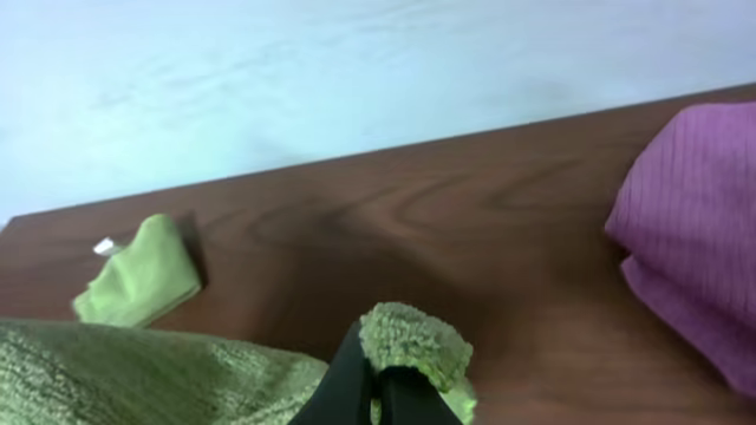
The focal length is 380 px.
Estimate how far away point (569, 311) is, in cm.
32.4
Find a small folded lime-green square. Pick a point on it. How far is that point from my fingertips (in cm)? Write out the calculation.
Where the fingertips would meet: pixel (373, 351), depth ≈ 9.5 cm
Small folded lime-green square: pixel (139, 274), depth ≈ 48.2 cm
Ahead = object depth − fingertip depth = 48.2 − 9.5 = 38.7 cm
Right of the fingertips ≈ -29.7 cm
Down from the fingertips ≈ 4.6 cm
Total distance = √(ahead² + right² + down²) = √(38.7² + (-29.7)² + 4.6²) = 49.0 cm
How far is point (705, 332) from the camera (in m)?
0.278
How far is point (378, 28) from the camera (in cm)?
40.3
